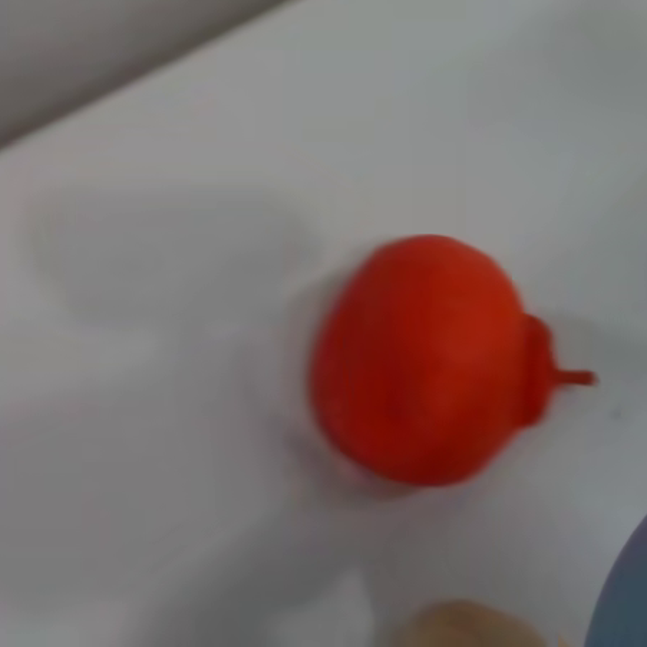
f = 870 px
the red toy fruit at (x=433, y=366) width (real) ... 8 centimetres.
